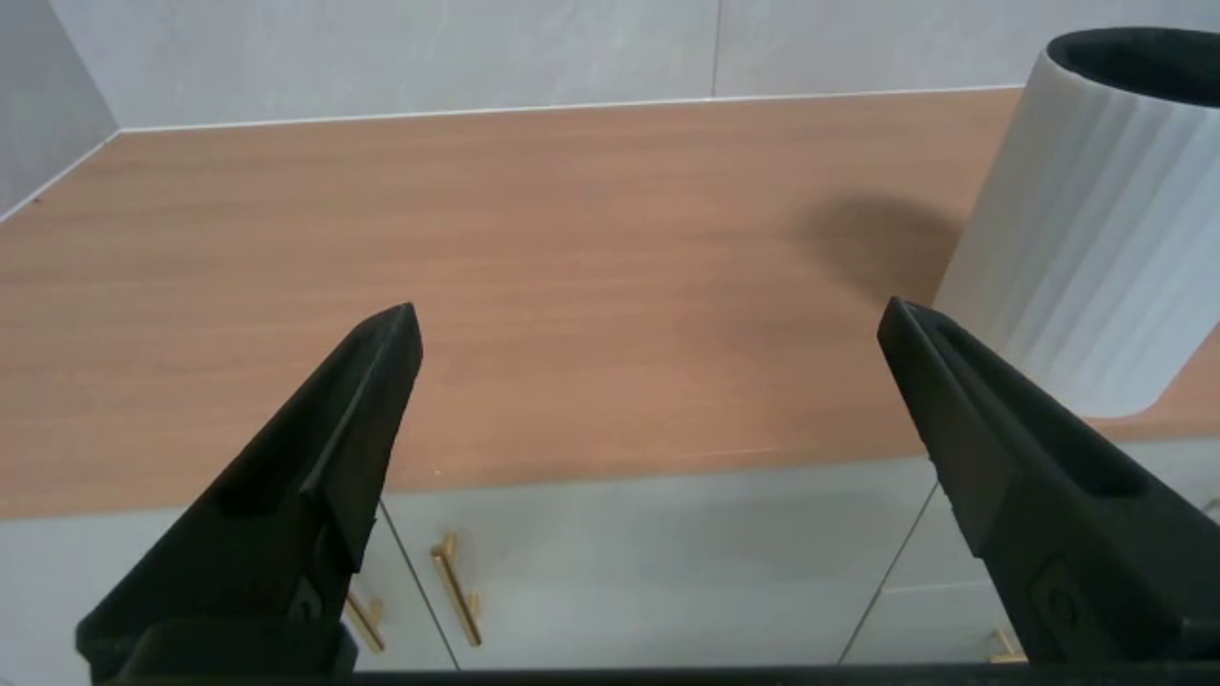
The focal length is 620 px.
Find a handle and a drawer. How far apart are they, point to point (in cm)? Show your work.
Handle: pixel (447, 549), depth: about 43.9 cm
Drawer: pixel (683, 570), depth: about 51.1 cm
Offset across the image: about 18.0 cm
Depth offset = 51.1 - 43.9 = 7.2 cm
Total distance = sqrt(offset across the image^2 + depth offset^2) = sqrt(18.0^2 + 7.2^2) = 19.4 cm
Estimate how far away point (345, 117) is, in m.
0.809
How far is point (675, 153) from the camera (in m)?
0.724
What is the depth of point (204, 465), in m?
0.395
